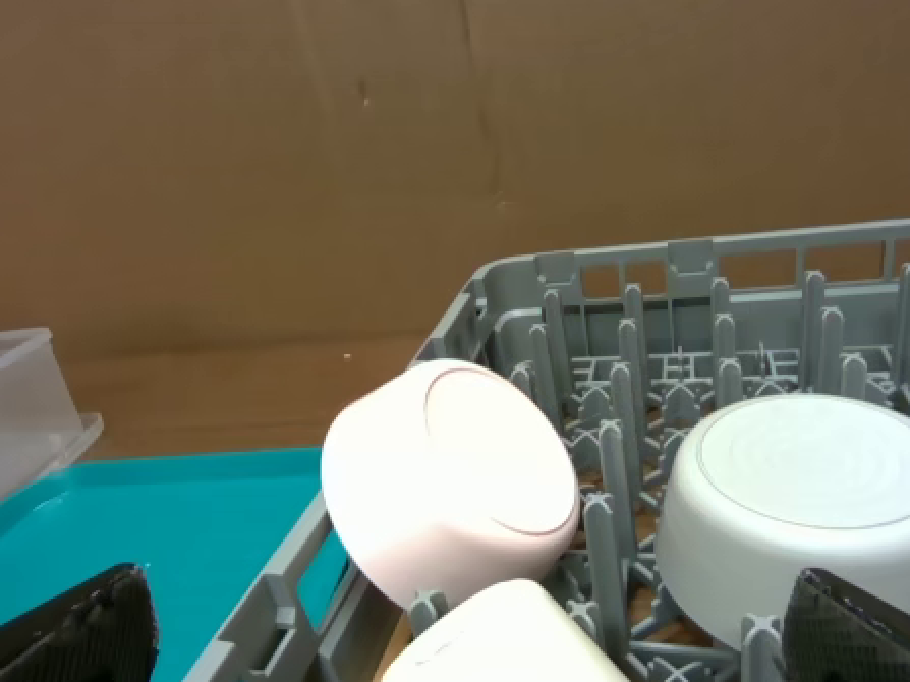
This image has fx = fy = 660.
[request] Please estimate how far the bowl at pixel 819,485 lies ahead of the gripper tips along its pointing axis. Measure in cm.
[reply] Roughly 11.6cm.
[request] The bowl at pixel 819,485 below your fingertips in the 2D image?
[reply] No.
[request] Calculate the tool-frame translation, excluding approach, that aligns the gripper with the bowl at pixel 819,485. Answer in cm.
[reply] Right 12.0cm, down 6.1cm.
